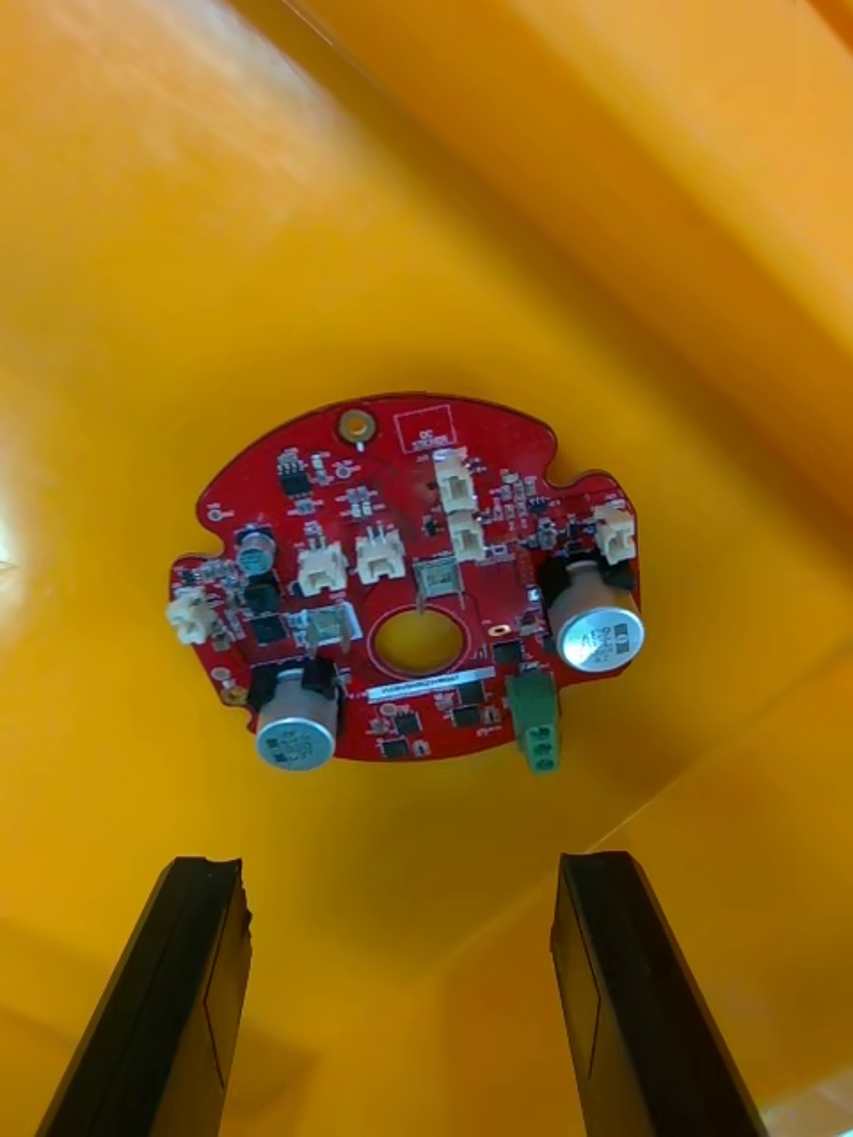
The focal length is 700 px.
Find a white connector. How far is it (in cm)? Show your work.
Position in the image: (613, 535)
Edges: (612, 508), (619, 562)
Size in the image = √((619 - 612)² + (562 - 508)²) = 54 px
Physical size ≈ 1.0 cm
Depth = focal length × physical size / size in the image = 700 × 1.0 / 54 = 13.0 cm
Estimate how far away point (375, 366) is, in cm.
12.9
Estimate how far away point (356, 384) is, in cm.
13.1
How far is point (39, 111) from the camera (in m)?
0.112
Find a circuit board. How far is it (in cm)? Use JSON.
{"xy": [318, 535], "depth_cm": 12.9}
